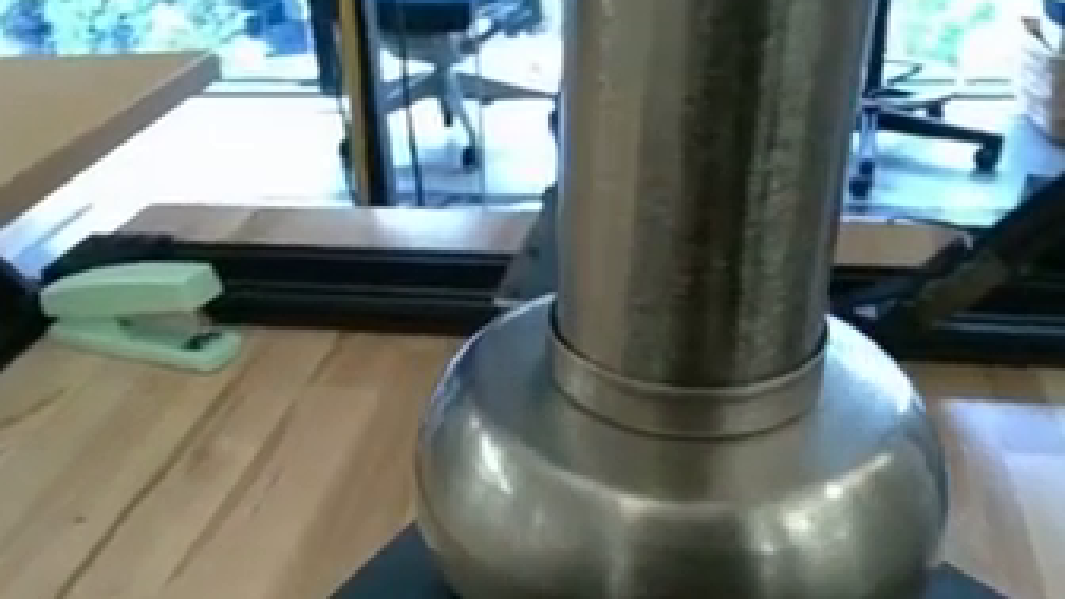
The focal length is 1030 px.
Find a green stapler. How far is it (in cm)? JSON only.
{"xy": [122, 309], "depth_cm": 60.5}
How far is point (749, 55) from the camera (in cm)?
6.1
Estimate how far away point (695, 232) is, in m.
0.07
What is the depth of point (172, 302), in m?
0.59
